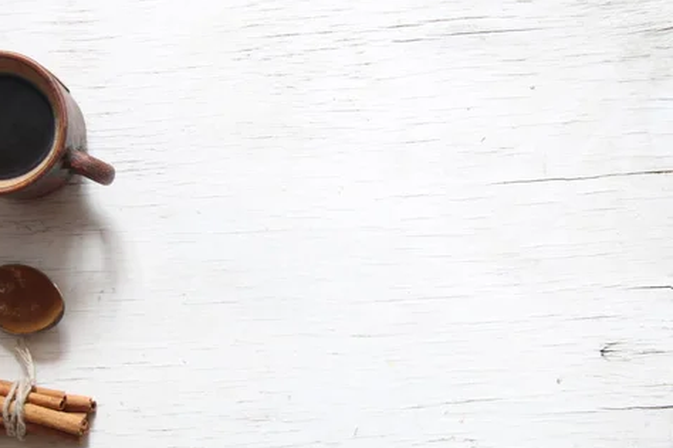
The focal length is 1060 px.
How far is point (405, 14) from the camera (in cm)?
63.1
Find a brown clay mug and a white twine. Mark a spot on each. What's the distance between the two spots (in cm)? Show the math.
Brown clay mug: at (7, 128), depth ≈ 59.2 cm
White twine: at (19, 393), depth ≈ 60.9 cm
Gap in the image plane ≈ 15.1 cm
Depth gap = 60.9 - 59.2 = 1.7 cm
Distance = sqrt(gap in the image plane^2 + depth gap^2) = sqrt(15.1^2 + 1.7^2) = 15.2 cm
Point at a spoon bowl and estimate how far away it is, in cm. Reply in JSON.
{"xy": [20, 299], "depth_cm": 61.4}
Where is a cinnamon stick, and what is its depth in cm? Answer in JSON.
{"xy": [27, 411], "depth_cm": 60.7}
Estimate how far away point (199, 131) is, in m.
0.63
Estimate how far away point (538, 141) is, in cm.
62.9
